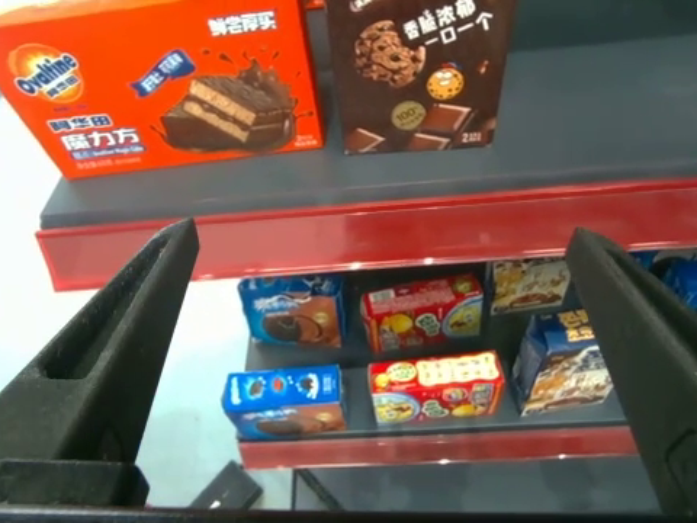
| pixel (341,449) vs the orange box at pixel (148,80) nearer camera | orange box at pixel (148,80) |
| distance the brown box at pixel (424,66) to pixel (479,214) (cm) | 8.2 |
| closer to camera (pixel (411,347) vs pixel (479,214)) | pixel (479,214) |
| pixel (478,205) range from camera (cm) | 26.0 |
